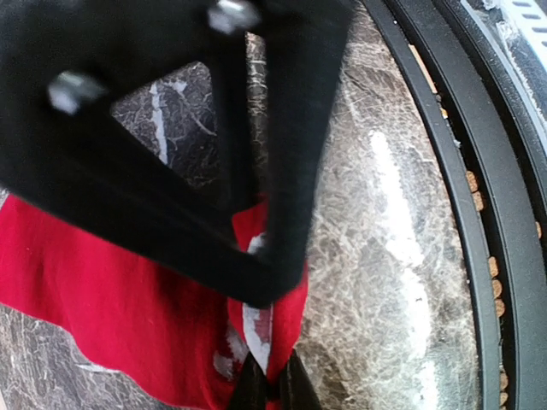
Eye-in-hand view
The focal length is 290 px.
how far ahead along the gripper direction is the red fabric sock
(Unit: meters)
0.013 metres.

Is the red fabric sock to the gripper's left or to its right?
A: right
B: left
B

